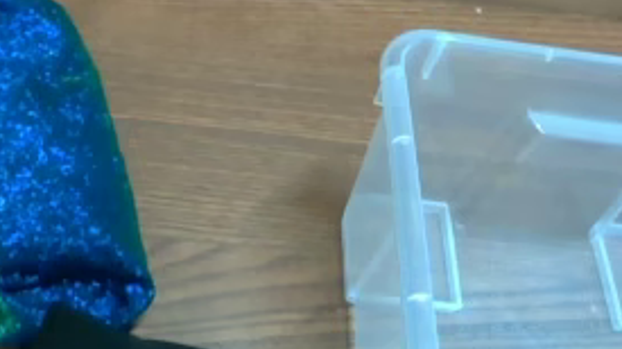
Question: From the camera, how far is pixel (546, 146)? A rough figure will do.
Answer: It's 438 millimeters away.

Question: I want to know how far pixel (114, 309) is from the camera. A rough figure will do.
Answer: 374 millimeters or so.

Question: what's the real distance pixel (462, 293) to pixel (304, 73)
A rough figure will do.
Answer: roughly 193 millimeters

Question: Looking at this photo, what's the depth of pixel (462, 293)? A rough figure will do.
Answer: Estimated at 471 millimeters.

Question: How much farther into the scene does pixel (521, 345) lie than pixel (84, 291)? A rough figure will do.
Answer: Just about 88 millimeters.

